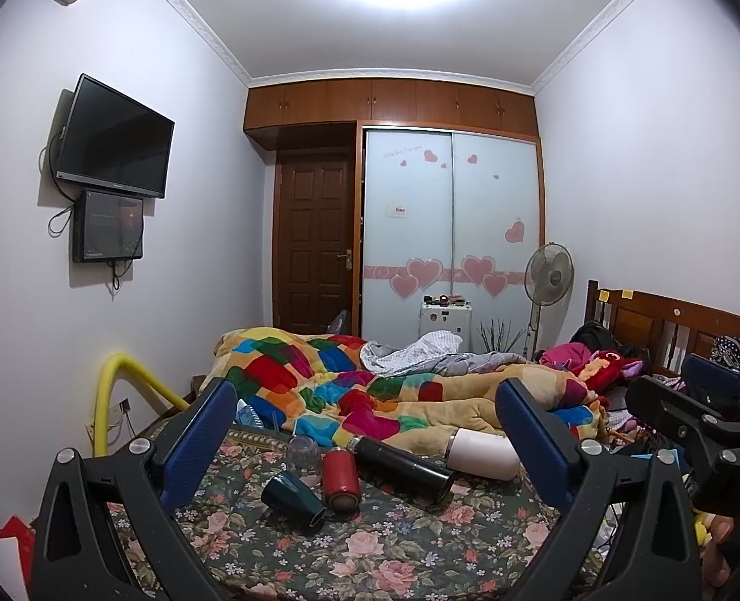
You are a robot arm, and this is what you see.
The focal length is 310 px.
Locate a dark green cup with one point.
293,498
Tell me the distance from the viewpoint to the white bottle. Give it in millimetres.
Its depth is about 483 mm.
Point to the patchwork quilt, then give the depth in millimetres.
345,380, 1118 mm
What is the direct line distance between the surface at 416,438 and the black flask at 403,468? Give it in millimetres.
About 296 mm.
